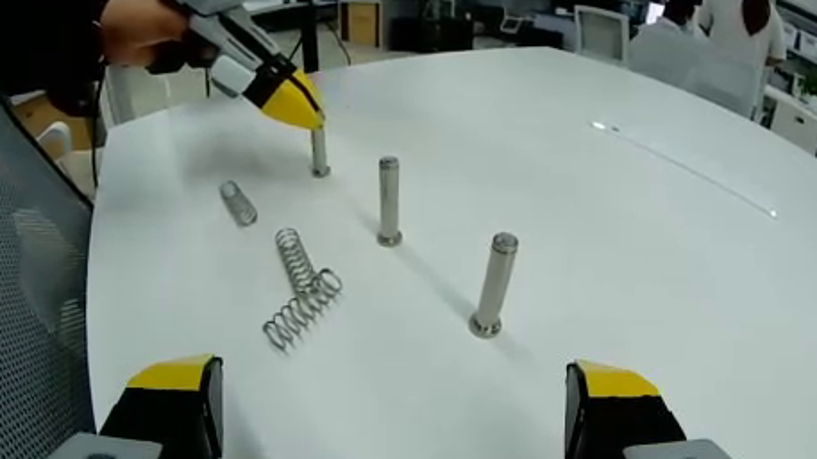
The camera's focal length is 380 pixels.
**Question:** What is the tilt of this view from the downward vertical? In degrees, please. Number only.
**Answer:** 54

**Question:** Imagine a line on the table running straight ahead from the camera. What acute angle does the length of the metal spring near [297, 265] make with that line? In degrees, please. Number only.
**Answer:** 30

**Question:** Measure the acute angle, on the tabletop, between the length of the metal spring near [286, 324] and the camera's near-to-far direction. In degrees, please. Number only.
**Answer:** 30

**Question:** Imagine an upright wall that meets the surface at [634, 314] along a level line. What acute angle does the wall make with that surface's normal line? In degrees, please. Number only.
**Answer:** 0

